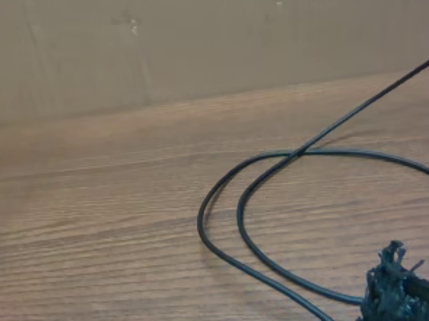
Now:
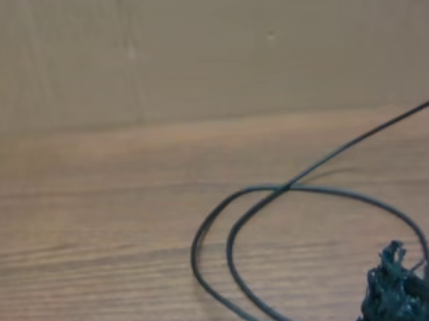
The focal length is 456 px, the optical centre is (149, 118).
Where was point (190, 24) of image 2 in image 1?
out of view
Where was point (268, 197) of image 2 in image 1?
[282, 163]
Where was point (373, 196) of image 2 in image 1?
[397, 155]
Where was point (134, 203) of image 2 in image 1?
[139, 177]
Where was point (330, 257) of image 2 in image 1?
[351, 217]
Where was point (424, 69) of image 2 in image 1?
out of view
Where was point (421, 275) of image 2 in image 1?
out of view
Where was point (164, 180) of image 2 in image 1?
[170, 154]
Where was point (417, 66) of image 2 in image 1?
out of view
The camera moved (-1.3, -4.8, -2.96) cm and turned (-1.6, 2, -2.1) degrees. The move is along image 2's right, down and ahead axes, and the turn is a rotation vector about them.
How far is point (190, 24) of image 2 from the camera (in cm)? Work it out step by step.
In image 1: out of view, so can't triangulate
Depth by eye ≈ 61.1 cm
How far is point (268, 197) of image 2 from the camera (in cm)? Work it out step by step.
In image 1: (282, 163)
Lens distortion: small
With the camera's turn undone = (282, 163) rotated by (1.6, -2, 2.1) degrees = (263, 154)
Shift in y = 154 − 197 = -43 px
Pixels from centre = 154 − 118 = 36 px
Depth = (focal length × move down − pixels from centre × move ahead) ÷ shift = (456 × (-4.8) − 36 × (-2.96)) ÷ (-43) = (-2188.8 − (-106.56)) ÷ (-43) = -2082.24 ÷ (-43) = 48.4 cm
